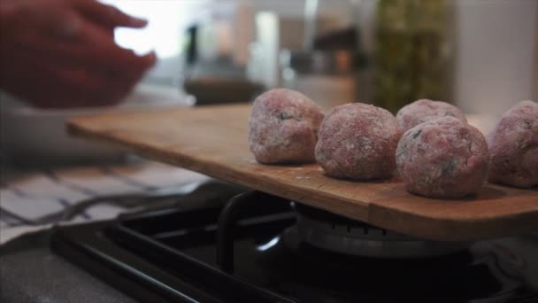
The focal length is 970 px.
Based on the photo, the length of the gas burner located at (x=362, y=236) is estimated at 10.0 cm.
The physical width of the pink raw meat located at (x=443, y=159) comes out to 4.5 cm.
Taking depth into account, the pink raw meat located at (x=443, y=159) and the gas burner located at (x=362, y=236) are 9.0 cm apart.
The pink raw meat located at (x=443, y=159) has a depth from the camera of 47.2 cm.
